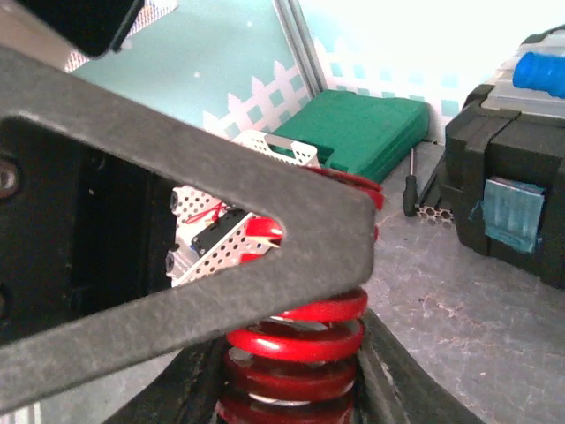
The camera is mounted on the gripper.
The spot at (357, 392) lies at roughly 0.076 m from the camera.
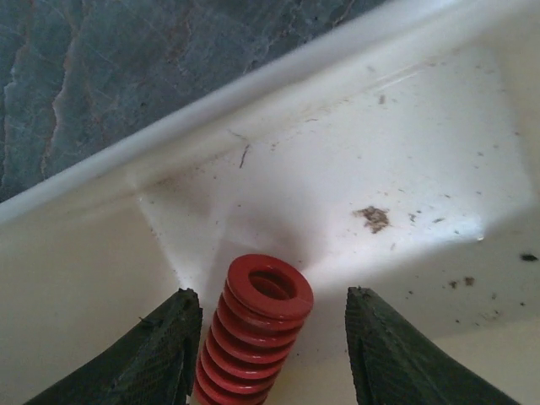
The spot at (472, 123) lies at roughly 0.101 m from the camera.
